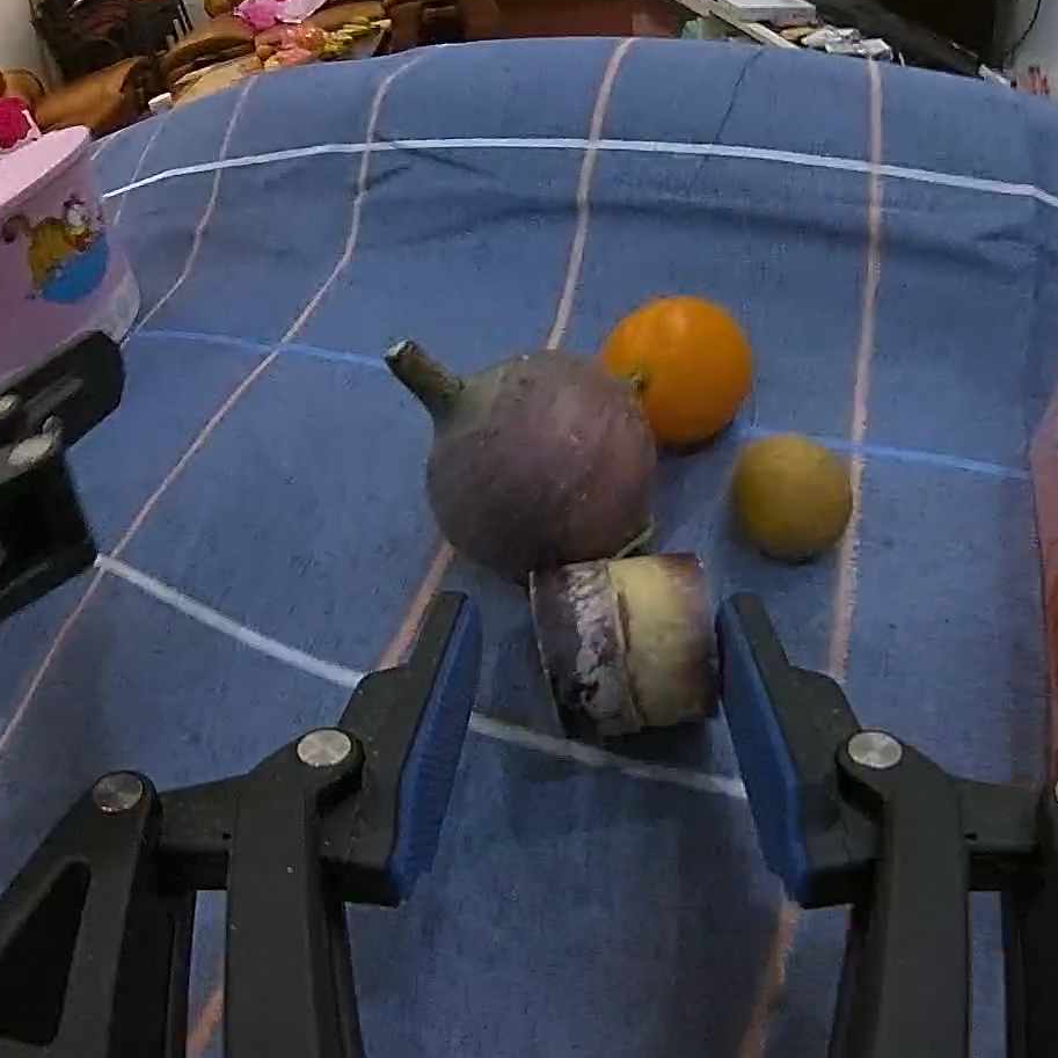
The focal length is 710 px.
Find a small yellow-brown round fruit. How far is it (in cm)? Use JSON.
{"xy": [793, 502], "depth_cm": 14.4}
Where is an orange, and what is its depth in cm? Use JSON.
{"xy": [684, 350], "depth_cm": 16.5}
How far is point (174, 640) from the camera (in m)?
0.147
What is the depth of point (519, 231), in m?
0.228
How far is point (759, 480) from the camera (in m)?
0.148
